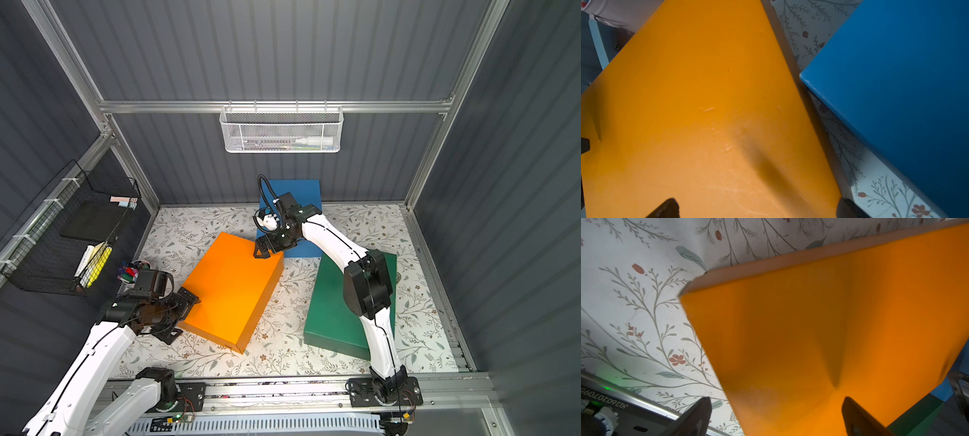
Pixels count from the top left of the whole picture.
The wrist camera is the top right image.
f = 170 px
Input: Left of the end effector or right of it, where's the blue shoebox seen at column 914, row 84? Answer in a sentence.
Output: In this image, the blue shoebox seen at column 914, row 84 sits on the gripper's right.
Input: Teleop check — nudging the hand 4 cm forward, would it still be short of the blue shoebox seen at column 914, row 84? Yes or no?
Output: no
